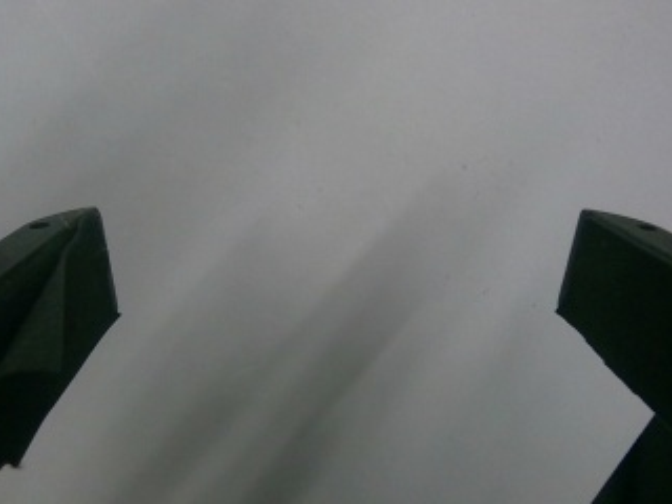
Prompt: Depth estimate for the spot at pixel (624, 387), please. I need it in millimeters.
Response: 150 mm.

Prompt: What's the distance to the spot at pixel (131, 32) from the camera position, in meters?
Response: 0.128 m.

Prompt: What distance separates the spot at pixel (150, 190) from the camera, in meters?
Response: 0.128 m.

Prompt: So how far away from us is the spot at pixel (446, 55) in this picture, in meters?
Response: 0.143 m.

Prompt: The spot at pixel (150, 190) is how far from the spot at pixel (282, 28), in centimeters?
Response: 6.2 cm.

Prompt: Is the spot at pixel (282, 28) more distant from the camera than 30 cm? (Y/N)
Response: N.

